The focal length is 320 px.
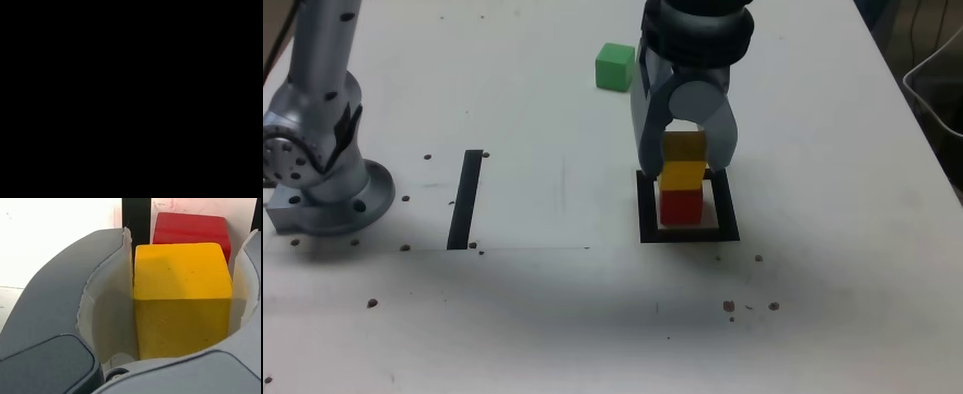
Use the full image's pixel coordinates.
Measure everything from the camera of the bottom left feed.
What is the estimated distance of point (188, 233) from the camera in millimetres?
174

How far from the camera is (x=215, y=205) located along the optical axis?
18.6 centimetres

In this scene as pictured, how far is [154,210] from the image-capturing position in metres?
0.194

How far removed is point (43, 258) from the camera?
0.227m

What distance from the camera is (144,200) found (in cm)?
19.1

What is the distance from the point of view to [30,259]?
0.754 feet

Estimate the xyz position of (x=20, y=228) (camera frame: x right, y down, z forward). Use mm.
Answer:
(-75, -46, 215)

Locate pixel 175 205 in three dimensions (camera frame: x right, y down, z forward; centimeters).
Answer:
(2.7, -5.5, 19.0)

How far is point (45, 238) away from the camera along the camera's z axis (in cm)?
21.7

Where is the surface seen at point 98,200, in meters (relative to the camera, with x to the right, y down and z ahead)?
(-0.020, -0.059, 0.195)

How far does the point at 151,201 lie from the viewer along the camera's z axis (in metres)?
0.191

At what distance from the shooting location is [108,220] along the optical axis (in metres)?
0.202
